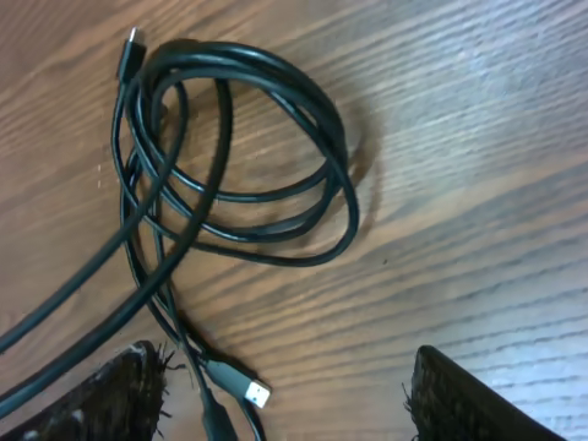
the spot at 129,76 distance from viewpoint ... 23.4 centimetres
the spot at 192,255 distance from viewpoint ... 24.4 centimetres
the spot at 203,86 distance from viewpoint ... 21.8 centimetres
